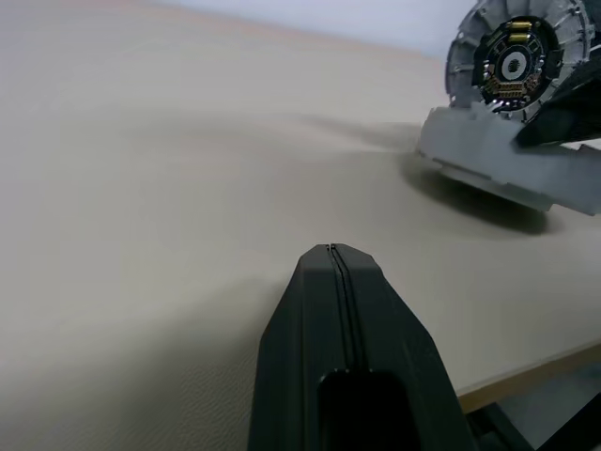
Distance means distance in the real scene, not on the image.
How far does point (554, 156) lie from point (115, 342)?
0.555 feet

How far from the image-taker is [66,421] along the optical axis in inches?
3.11

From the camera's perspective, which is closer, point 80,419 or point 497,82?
point 80,419

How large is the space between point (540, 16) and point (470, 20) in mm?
29

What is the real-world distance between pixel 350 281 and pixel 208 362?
4.5cm

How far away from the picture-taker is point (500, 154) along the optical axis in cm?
16.0

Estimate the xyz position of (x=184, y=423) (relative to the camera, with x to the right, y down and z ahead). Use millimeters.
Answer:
(-28, 45, 83)

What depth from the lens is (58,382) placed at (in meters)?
0.087

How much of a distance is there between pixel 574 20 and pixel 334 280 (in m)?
0.170

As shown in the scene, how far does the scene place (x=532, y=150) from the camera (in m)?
0.153

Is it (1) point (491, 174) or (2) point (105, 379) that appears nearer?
(2) point (105, 379)

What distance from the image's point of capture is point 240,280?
116 mm

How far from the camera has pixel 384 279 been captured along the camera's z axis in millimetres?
75

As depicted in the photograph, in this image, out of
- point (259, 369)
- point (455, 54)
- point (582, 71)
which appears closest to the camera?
point (259, 369)

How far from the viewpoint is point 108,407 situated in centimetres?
8.2

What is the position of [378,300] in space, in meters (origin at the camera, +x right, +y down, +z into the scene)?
(0.013, 0.014, 0.070)

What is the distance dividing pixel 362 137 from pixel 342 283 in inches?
7.36

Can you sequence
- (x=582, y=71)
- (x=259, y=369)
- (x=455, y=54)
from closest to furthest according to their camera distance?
(x=259, y=369), (x=582, y=71), (x=455, y=54)

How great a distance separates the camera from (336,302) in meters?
0.069

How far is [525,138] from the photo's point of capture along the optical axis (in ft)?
0.500

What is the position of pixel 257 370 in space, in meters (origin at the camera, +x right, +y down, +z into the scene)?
(-0.010, 0.028, 0.072)

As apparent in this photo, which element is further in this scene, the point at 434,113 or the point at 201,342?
the point at 434,113
